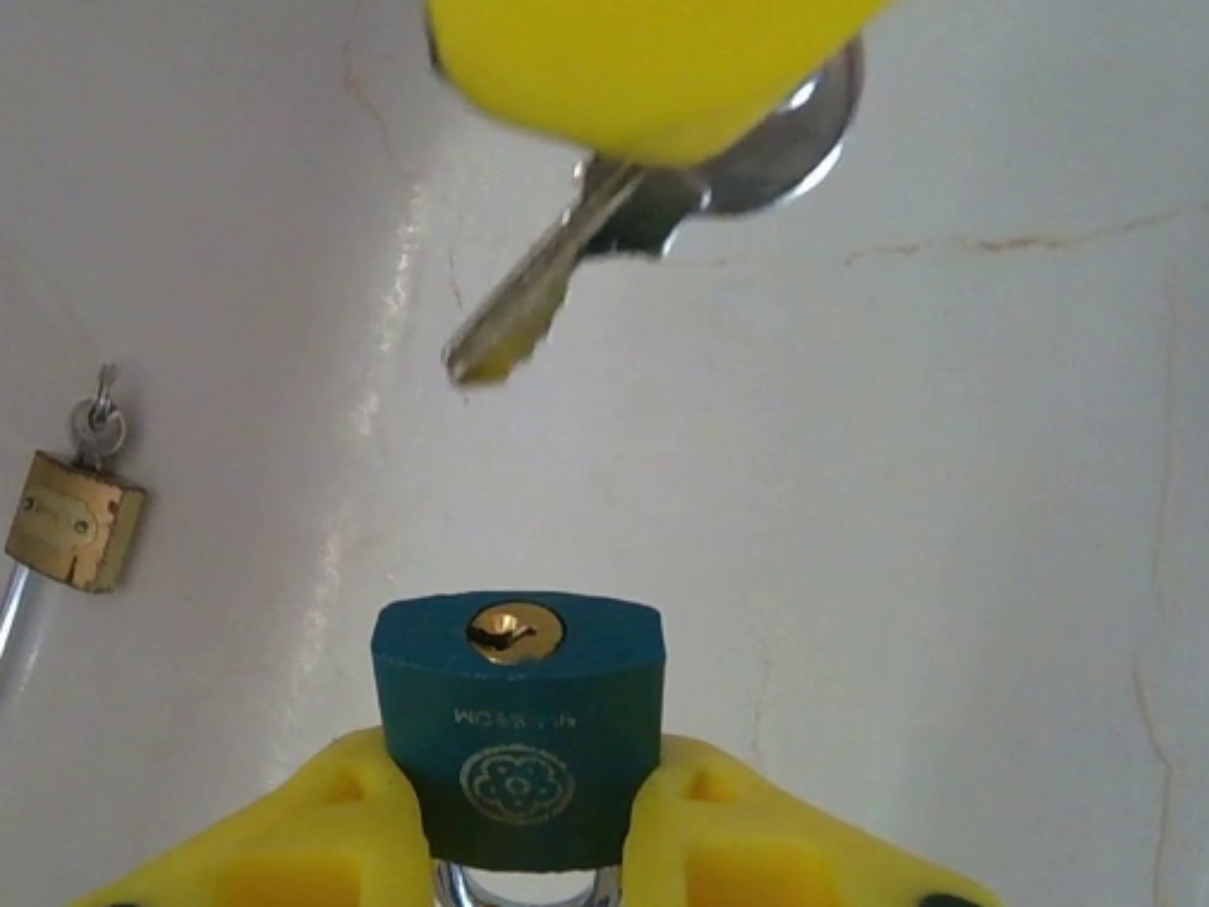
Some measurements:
How wide does the hand have to open to take the teal padlock at (518, 707)? Give it in centimeters. Leave out the unit.
2.3
How far away from the viewer does the small brass padlock at (75, 522) sit? Give it in centimeters. Leave out the unit.
21.2
checking depth order, the white table at (997, 599) or the teal padlock at (518, 707) nearer the camera?
teal padlock
